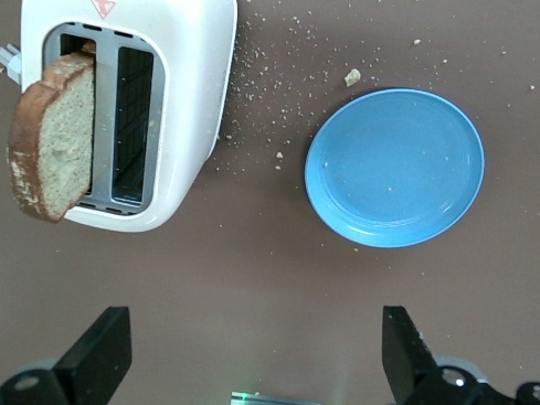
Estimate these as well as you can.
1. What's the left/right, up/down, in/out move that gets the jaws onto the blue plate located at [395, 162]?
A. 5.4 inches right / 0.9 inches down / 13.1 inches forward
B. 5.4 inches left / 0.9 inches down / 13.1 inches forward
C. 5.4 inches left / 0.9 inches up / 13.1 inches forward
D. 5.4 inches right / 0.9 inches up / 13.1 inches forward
D
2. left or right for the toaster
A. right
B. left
B
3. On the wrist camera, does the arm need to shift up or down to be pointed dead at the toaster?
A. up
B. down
A
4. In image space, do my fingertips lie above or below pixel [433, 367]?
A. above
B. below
A
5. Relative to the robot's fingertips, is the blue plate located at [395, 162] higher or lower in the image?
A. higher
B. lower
A
